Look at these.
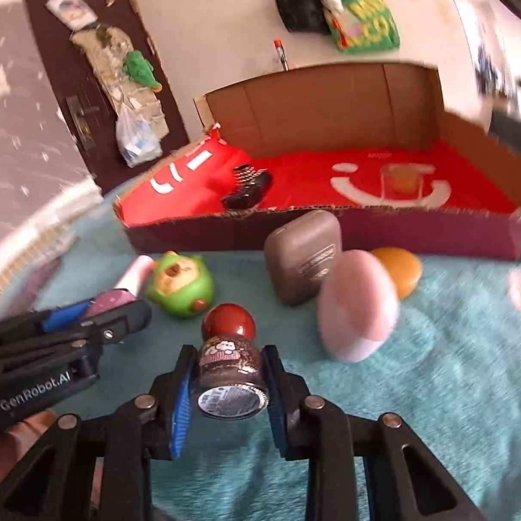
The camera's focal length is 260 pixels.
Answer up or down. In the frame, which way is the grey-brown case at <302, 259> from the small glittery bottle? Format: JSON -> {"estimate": "up"}
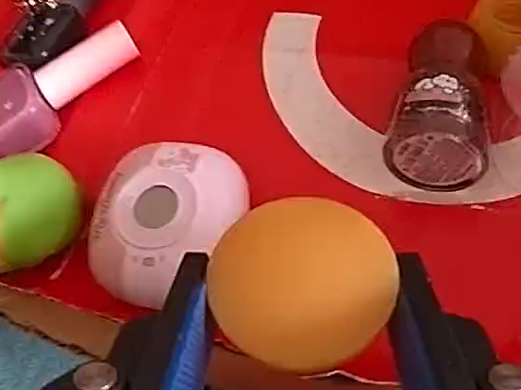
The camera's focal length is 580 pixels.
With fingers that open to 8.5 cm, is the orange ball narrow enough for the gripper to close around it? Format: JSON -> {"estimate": true}
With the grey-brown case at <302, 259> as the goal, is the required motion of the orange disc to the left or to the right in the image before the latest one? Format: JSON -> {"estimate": "left"}
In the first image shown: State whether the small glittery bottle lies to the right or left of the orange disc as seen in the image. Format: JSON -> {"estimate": "left"}
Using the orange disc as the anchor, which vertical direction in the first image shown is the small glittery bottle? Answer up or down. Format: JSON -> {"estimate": "down"}
